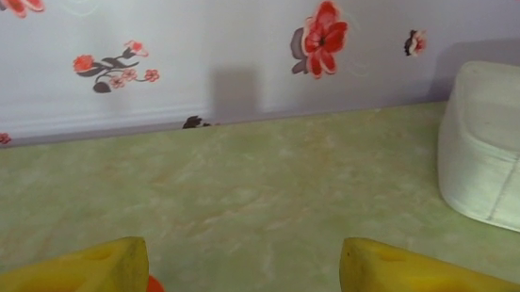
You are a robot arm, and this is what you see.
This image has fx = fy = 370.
I need the distance from the fingertips to the white box at (489, 137).
Roughly 14.6 inches.
